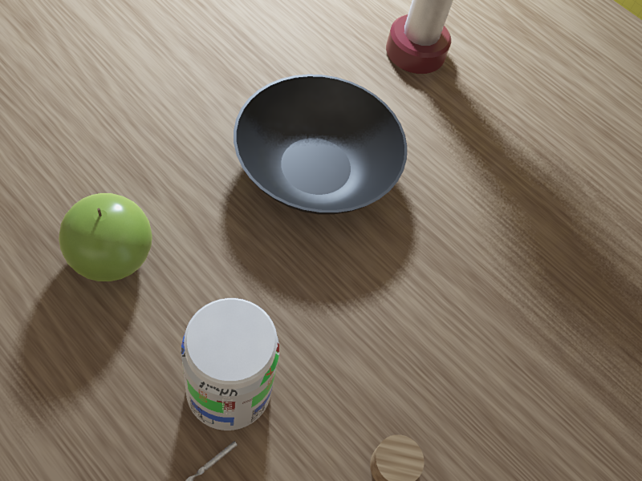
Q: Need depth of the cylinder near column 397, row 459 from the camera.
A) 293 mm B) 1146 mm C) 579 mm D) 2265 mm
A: C
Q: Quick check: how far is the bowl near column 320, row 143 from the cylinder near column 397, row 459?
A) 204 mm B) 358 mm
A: B
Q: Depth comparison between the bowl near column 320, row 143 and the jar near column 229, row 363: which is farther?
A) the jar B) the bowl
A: B
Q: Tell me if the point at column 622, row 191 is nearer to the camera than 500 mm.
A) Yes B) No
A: B
